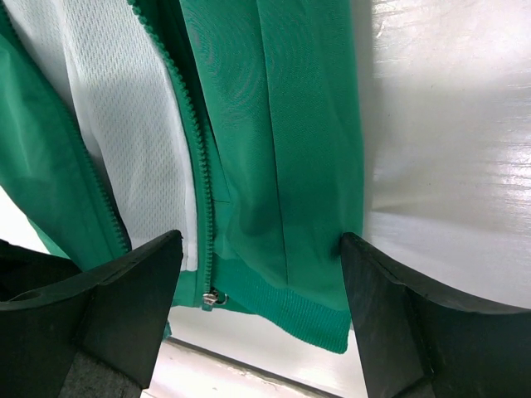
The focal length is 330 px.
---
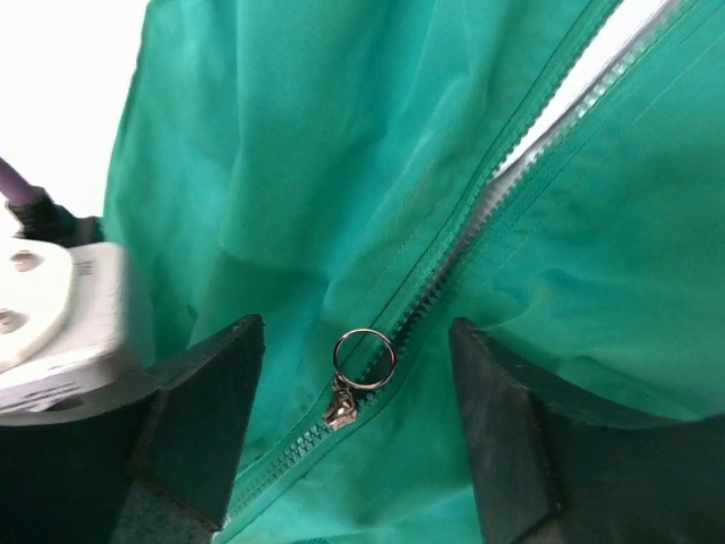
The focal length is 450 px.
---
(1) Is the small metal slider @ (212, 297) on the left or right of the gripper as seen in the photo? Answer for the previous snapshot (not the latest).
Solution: left
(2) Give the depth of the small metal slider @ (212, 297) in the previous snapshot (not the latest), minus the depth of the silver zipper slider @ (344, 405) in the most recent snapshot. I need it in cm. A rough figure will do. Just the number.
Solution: 8
